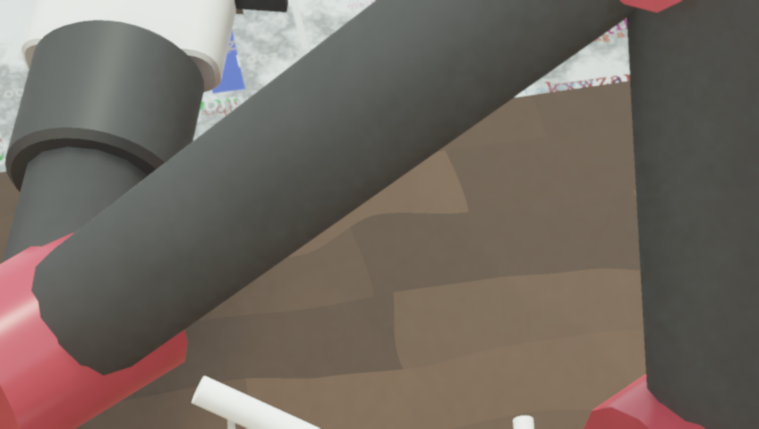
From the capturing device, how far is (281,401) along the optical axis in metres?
1.106

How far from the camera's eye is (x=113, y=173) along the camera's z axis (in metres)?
0.999

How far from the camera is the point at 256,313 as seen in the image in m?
1.140

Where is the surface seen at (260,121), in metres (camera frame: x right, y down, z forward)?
(-0.041, -0.032, 0.877)

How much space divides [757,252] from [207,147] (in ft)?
0.637

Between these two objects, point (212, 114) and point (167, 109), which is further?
point (212, 114)

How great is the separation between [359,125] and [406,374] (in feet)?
0.928

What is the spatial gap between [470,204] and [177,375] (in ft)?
0.537

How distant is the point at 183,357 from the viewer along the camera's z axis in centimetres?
99.3

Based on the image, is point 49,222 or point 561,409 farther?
point 561,409

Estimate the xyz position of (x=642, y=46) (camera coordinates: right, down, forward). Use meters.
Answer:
(0.084, -0.053, 0.817)

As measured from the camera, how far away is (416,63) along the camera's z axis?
832mm

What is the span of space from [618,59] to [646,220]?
1745mm

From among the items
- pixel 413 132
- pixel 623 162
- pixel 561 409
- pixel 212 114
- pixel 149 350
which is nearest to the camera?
pixel 413 132

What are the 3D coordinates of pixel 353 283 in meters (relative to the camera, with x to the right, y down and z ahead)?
(-0.011, 0.031, 1.151)

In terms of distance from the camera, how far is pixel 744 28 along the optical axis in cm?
79.8

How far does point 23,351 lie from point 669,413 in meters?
0.237

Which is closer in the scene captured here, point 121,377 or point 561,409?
point 121,377

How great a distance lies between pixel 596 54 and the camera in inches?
102.63

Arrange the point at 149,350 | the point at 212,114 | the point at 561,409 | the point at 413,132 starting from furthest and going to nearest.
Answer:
the point at 212,114, the point at 561,409, the point at 149,350, the point at 413,132

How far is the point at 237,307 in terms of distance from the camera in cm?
114.3

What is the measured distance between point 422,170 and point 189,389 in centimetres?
16.5

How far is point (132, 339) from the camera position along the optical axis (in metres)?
0.943
